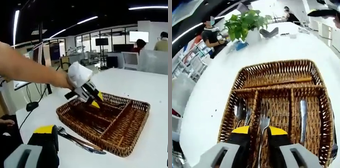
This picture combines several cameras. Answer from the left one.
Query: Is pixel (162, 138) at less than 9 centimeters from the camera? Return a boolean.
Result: False
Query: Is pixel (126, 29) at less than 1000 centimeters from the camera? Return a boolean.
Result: True
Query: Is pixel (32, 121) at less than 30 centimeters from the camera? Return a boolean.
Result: False
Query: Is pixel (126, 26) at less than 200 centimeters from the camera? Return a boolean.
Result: False
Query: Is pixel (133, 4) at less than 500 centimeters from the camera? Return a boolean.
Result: True
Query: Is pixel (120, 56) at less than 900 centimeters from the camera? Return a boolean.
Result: True
